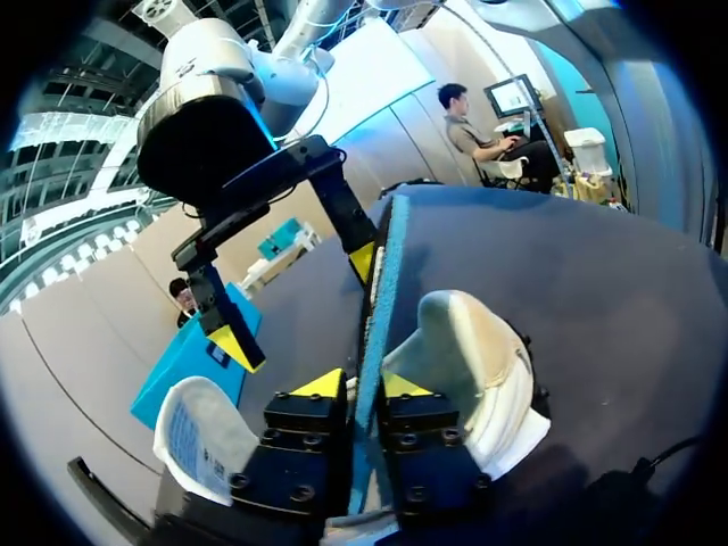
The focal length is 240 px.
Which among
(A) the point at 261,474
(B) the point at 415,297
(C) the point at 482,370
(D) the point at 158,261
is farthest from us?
(D) the point at 158,261

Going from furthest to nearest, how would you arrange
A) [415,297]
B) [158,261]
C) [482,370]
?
[158,261] → [415,297] → [482,370]

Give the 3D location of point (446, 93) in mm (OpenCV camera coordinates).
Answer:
(648, -1418, 1355)

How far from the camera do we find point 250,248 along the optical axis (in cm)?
240.0

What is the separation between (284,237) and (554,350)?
1895 millimetres

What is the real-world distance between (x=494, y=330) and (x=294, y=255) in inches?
79.55

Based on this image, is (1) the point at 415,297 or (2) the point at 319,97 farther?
(2) the point at 319,97

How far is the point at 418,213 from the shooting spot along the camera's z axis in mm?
558

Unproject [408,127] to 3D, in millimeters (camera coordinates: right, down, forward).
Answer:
(398, -1276, 1721)

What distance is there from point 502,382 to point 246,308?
2.116ft

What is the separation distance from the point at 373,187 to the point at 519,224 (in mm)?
1932

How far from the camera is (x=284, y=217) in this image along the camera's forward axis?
226.4 centimetres

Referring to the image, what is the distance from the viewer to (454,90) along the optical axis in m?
1.315

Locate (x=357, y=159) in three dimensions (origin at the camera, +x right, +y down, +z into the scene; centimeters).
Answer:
(-3.6, -104.6, 193.3)

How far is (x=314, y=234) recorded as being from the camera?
2.076 m

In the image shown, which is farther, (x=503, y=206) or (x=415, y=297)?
(x=503, y=206)

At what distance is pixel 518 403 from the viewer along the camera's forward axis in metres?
0.075

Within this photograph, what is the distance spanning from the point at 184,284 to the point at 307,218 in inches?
52.67

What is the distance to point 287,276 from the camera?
82.6cm

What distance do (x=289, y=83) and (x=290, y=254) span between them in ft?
6.084

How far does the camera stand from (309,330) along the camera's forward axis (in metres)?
0.418

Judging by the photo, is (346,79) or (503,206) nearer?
(503,206)

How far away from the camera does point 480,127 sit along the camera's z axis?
5.997 ft
